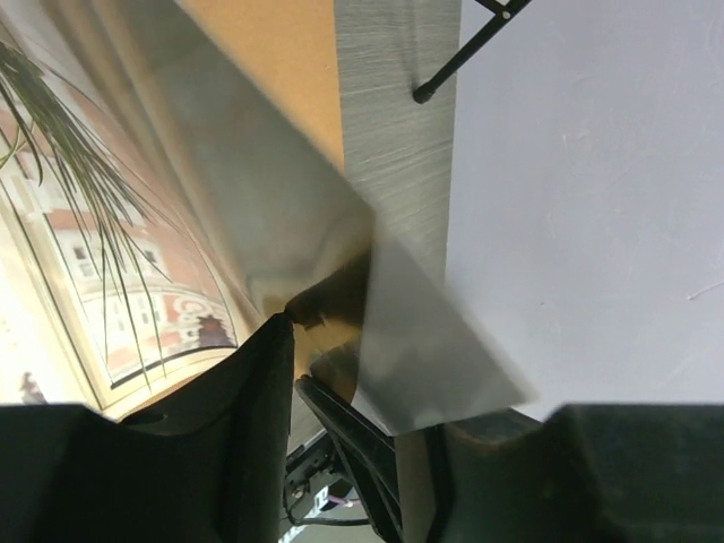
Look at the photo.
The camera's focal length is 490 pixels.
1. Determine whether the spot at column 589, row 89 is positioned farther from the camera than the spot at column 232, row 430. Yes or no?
Yes.
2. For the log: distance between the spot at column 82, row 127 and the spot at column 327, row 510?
Roughly 543 millimetres.
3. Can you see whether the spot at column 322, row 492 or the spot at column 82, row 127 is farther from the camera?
The spot at column 322, row 492.
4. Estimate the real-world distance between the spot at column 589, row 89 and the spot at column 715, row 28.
Roughly 124 millimetres.
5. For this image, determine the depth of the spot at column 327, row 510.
Roughly 636 millimetres.
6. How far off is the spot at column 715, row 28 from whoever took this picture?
Roughly 486 millimetres.
